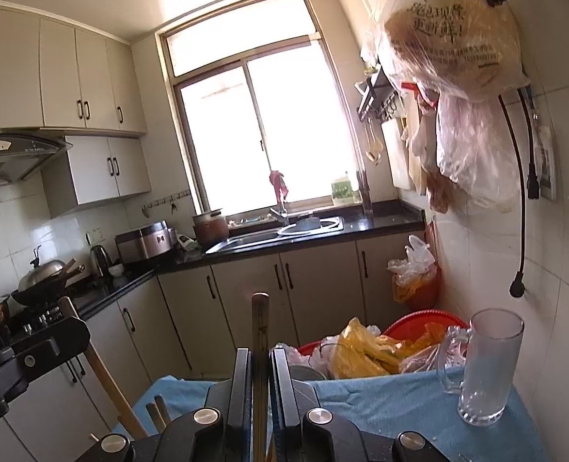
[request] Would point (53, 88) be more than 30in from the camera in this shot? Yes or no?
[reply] Yes
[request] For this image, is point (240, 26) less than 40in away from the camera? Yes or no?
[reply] No
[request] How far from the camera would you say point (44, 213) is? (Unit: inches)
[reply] 54.0in
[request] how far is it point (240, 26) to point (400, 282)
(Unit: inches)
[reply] 80.7in
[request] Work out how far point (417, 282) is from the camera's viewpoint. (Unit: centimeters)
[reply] 109.3cm
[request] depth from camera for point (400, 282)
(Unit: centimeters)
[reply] 113.1cm
